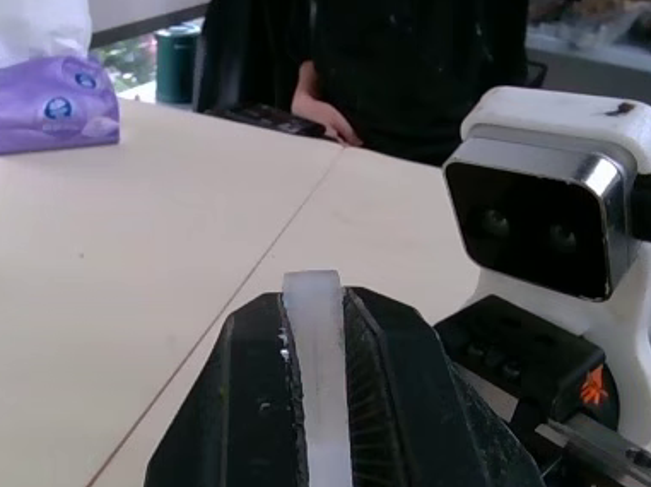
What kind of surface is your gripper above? It's above a pale, cream-coloured tabletop with a thin dark line running across it.
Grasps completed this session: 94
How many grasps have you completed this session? 94 grasps
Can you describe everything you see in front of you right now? I'm looking over a pale tabletop with a dark seam running across it, with black gripper fingers and a whitish strip between them in the foreground. A purple soft pack sits at the far left, and a white mechanism carrying a camera-like module with a glossy black face is on the right. Someone in dark clothing is at the far side of the table, with a hand near the edge.
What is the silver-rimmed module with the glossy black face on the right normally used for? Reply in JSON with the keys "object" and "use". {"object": "camera module", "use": "capturing images of the surroundings"}
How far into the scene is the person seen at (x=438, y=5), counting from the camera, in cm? 98.7cm
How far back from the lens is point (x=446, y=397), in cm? 7.0cm
